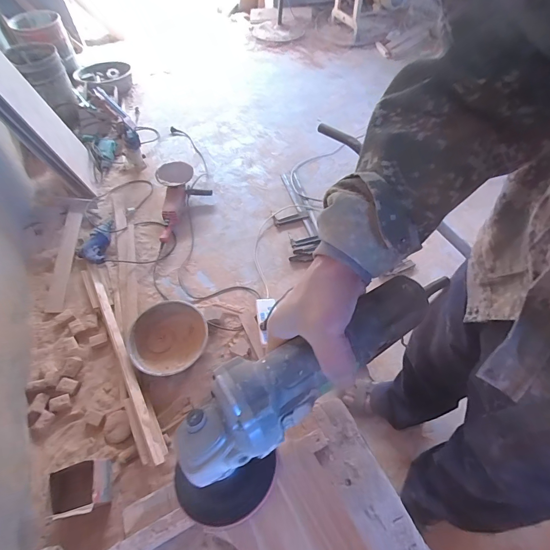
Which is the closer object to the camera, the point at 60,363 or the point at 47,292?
the point at 60,363

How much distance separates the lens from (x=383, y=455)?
108.9 centimetres

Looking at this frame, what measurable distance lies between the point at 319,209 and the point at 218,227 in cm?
48.2

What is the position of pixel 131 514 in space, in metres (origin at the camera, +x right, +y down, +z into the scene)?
(-0.164, 0.273, 0.379)

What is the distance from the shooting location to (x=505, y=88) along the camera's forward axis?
0.827 feet

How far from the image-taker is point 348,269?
29.1 cm

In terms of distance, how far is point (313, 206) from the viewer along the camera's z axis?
1.541 meters

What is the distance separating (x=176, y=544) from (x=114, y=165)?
1.771m

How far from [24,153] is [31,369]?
1033 millimetres

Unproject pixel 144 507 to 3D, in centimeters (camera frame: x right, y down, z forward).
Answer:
(-15.0, 26.7, 38.1)

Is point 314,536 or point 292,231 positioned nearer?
point 314,536

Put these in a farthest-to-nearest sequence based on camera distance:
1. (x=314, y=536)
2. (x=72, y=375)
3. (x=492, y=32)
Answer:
(x=72, y=375) > (x=314, y=536) > (x=492, y=32)

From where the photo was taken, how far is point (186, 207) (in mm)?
1576

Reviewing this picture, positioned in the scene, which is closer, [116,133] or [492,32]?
[492,32]

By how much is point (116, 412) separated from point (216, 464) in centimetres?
97.4

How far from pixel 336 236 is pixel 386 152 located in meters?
0.091

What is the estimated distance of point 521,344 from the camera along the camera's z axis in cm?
41.2

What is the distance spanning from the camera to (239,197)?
5.372 feet

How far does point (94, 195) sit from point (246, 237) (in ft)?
2.581

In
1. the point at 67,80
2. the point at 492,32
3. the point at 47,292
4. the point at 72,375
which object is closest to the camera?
the point at 492,32

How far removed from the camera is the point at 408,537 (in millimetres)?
371

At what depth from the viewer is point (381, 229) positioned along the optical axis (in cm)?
27.6

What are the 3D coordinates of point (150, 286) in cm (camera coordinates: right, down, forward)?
(-50.7, 4.9, 135.0)
